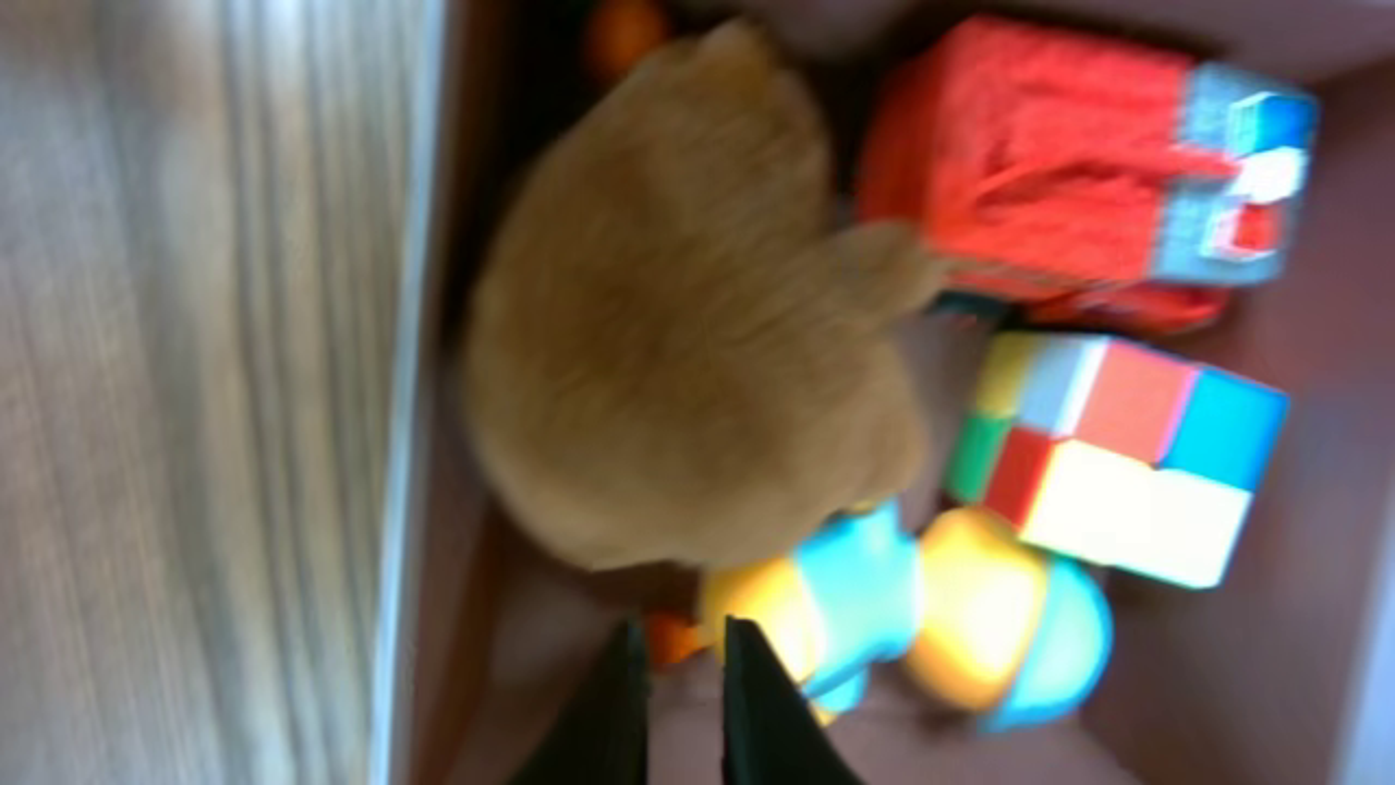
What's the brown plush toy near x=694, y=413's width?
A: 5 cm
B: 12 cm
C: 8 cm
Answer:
C: 8 cm
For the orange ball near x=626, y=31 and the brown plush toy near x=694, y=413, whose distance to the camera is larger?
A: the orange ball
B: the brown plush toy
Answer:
A: the orange ball
